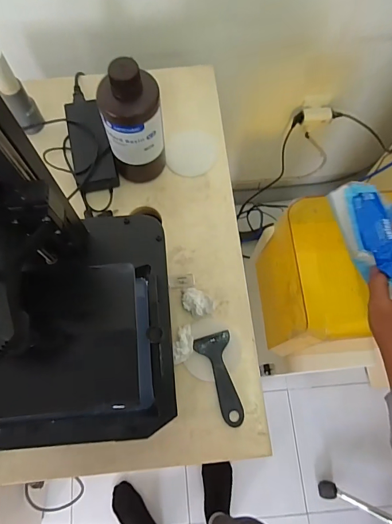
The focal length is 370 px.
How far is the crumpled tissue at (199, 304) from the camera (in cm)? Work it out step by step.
Edges: (181, 302), (213, 302)
True size ≈ 4.9 cm
Apparent size = 213 - 181 = 32 px
Distance = focal length · true size / apparent size = 370 · 4.9 / 32 = 56.7 cm
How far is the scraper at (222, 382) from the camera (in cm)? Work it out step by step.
Edges: (215, 332), (233, 428)
True size ≈ 14.2 cm
Apparent size = √((233 - 215)² + (428 - 332)²) = 98 px
Distance = focal length · true size / apparent size = 370 · 14.2 / 98 = 53.6 cm
